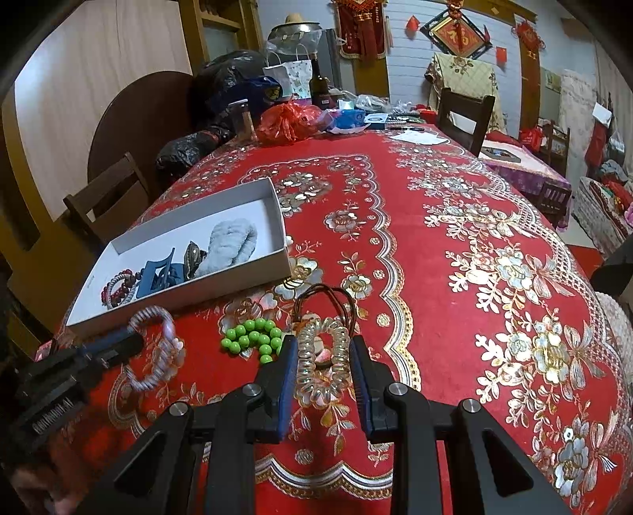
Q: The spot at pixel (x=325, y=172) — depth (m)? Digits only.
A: 0.432
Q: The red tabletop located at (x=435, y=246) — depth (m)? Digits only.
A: 0.246
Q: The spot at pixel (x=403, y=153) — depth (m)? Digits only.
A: 0.482
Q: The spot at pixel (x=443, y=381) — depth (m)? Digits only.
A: 0.147
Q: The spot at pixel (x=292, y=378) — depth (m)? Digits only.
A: 0.089
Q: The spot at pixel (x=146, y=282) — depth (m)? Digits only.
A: 0.229
